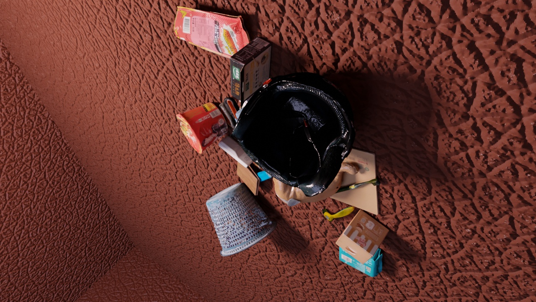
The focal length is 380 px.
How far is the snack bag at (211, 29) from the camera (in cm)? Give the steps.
Edges: (173, 28), (249, 40)
True size parallel to the image plane: about 18.9 cm
Size in the image = sqrt((249 - 173)^2 + (40 - 28)^2) = 77 px
Distance from the camera = focal length * true size / size in the image = 380 * 18.9 / 77 = 93.3 cm
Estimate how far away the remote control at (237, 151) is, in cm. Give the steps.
Edges: (222, 139), (251, 163)
True size parallel to the image plane: about 12.1 cm
Size in the image = sqrt((251 - 222)^2 + (163 - 139)^2) = 38 px
Distance from the camera = focal length * true size / size in the image = 380 * 12.1 / 38 = 121.0 cm
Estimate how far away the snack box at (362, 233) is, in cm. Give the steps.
Edges: (375, 219), (349, 254)
True size parallel to the image plane: about 11.7 cm
Size in the image = sqrt((375 - 349)^2 + (254 - 219)^2) = 44 px
Distance from the camera = focal length * true size / size in the image = 380 * 11.7 / 44 = 101.0 cm
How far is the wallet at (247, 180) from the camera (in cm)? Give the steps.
Edges: (237, 162), (258, 190)
True size parallel to the image plane: about 11.7 cm
Size in the image = sqrt((258 - 237)^2 + (190 - 162)^2) = 35 px
Distance from the camera = focal length * true size / size in the image = 380 * 11.7 / 35 = 127.0 cm
